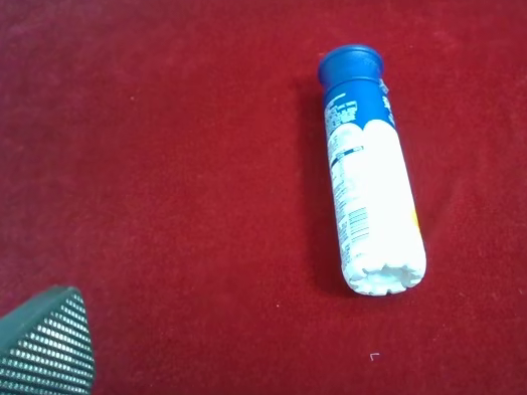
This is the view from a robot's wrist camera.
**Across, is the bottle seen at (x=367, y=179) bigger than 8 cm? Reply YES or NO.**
NO.

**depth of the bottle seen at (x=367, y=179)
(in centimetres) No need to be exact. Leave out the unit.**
37

